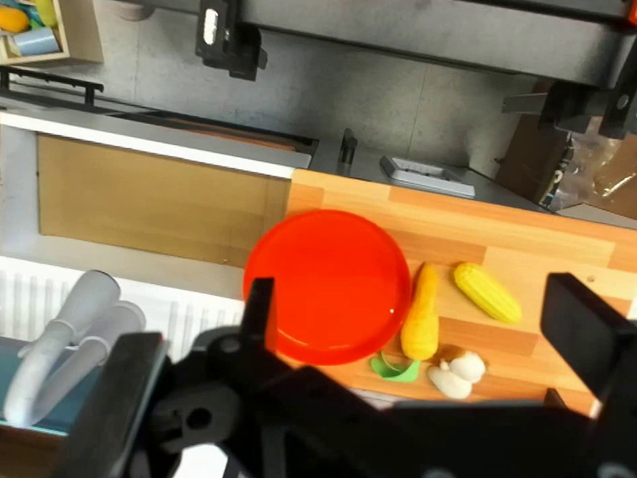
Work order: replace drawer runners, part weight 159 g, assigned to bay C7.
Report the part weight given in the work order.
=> The part weight given is 159 g.
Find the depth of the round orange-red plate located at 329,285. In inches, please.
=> 22.1
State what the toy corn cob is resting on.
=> The toy corn cob is resting on the wooden countertop.
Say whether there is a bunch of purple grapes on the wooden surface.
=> No, there isn't.
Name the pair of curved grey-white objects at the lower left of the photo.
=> Curved plastic pipes or tubes
